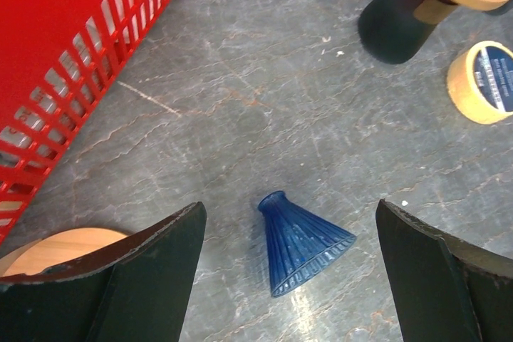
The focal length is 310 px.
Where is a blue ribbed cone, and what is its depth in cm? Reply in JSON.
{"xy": [308, 241], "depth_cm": 27.4}
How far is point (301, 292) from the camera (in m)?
0.319
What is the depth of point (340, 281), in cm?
33.3
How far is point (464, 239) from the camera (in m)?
0.389
